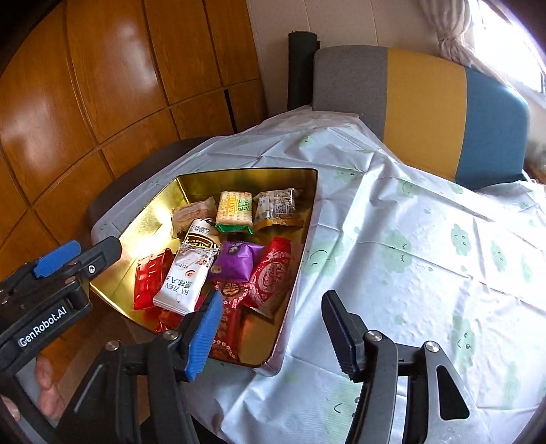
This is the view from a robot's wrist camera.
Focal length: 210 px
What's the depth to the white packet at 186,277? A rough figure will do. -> 0.20 metres
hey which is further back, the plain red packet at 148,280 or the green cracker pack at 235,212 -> the green cracker pack
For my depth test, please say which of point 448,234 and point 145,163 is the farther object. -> point 145,163
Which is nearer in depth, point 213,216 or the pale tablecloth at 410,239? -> the pale tablecloth at 410,239
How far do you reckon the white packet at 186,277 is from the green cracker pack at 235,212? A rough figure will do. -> 0.12 metres
